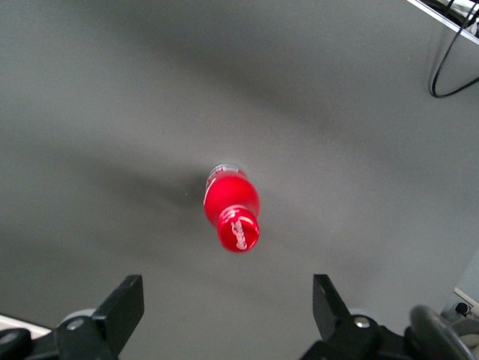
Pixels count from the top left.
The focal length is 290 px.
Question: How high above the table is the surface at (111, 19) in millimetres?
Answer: 0 millimetres

